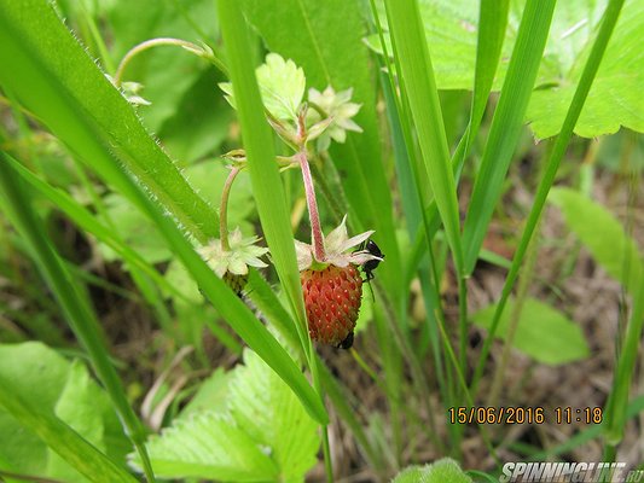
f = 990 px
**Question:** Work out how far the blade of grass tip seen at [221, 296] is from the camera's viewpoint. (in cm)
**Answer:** 14.2cm

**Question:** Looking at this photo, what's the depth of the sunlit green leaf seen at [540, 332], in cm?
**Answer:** 25.9cm

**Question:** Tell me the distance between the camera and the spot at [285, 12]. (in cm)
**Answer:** 18.5cm

